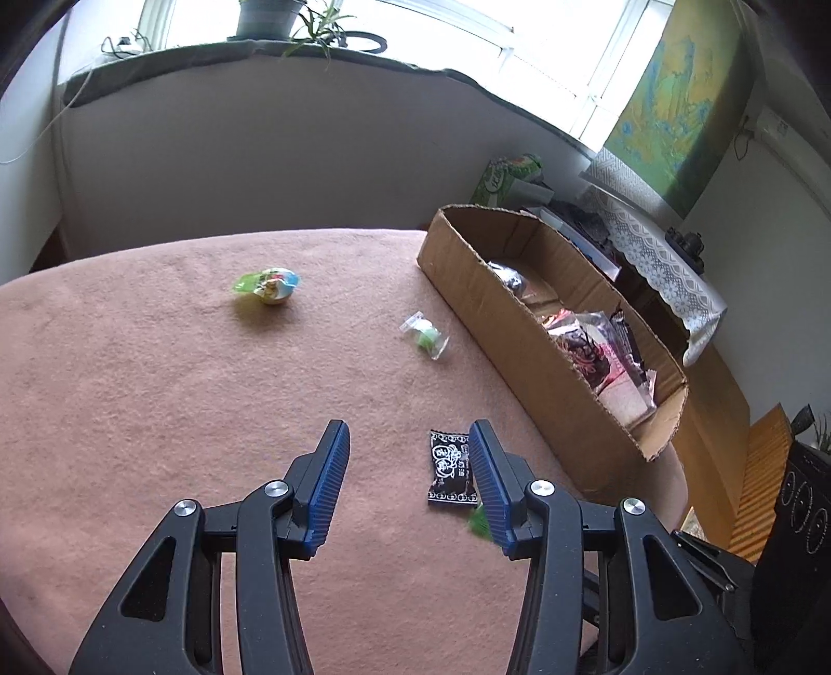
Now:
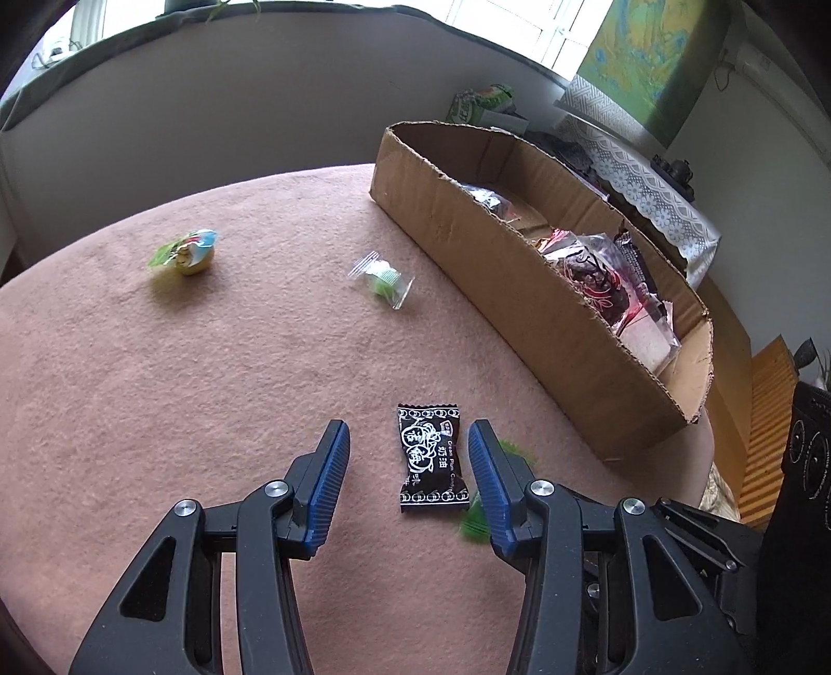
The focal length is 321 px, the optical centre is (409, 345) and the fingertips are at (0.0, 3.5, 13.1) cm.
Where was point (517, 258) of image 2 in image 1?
[527, 330]
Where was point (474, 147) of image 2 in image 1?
[504, 227]
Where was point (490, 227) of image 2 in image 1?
[510, 305]
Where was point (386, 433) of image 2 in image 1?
[420, 448]
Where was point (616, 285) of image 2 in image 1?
[599, 356]
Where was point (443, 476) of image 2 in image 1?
[461, 482]
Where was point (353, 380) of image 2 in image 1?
[399, 408]
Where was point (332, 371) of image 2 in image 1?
[384, 399]
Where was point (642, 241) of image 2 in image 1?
[634, 319]
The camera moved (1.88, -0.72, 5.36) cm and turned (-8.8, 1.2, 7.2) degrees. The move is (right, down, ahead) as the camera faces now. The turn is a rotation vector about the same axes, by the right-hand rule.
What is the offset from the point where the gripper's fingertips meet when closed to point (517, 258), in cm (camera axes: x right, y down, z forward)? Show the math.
In image 1: (527, 330)
Lens distortion: small
Corrected for the turn = (527, 330) rotated by (8.8, -1.2, -7.2) degrees = (516, 266)
Shift in y = 266 - 258 = 8 px, too small to triangulate
Depth by eye ≈ 14.1 cm
Right of the camera ≈ 5.1 cm
Down from the camera ≈ -4.1 cm
Offset = (right, down, depth) - fingertips = (5.1, -4.1, 14.1) - (0.0, 3.5, 13.1) = (5.1, -7.6, 1.0) cm
Between the fingers? no
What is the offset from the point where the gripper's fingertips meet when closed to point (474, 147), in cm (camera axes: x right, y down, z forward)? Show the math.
In image 1: (504, 227)
Lens distortion: too large to triangulate
Depth by eye ≈ 25.0 cm
Right of the camera ≈ 6.0 cm
Down from the camera ≈ -18.3 cm
Offset = (right, down, depth) - fingertips = (6.0, -18.3, 25.0) - (0.0, 3.5, 13.1) = (6.0, -21.8, 11.9) cm
Between the fingers? no
